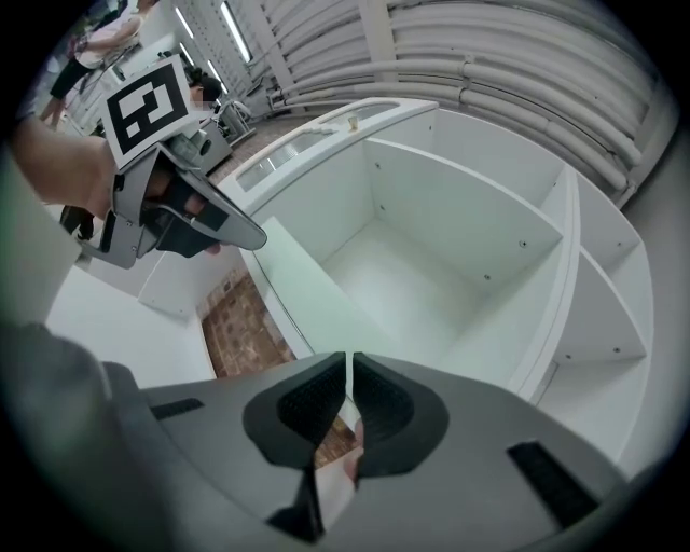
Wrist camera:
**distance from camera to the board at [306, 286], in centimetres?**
16.5

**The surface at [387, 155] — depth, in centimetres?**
27.5

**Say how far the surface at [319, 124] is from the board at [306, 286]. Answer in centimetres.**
47.6

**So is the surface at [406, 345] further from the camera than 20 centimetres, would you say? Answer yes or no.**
yes

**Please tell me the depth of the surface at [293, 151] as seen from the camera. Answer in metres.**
0.319

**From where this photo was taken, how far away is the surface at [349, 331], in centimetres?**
13.7

